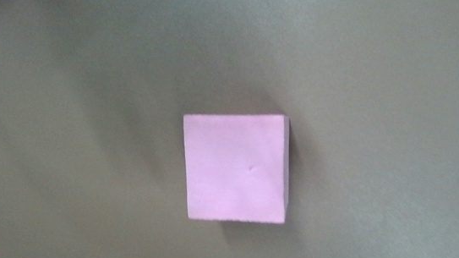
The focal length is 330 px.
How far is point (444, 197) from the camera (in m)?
0.236
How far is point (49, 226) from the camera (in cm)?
27.9
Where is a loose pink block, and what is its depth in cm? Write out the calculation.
Location: (235, 169)
Endpoints: (236, 115), (236, 221)
Apparent size = 221 - 115 = 106 px
Physical size ≈ 6.2 cm
Distance = focal length × physical size / apparent size = 330 × 6.2 / 106 = 19.3 cm
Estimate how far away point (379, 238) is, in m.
0.246
